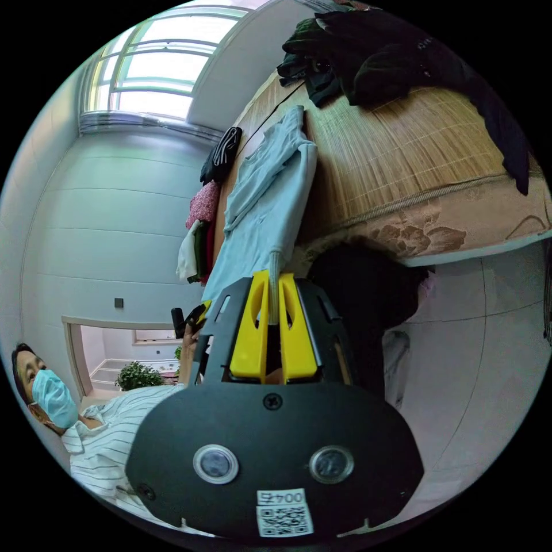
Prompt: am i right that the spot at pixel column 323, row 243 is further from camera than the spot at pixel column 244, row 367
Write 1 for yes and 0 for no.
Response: 1

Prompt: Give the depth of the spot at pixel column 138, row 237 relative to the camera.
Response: ~127.3 centimetres

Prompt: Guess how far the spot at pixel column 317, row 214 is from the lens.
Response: ~28.7 centimetres

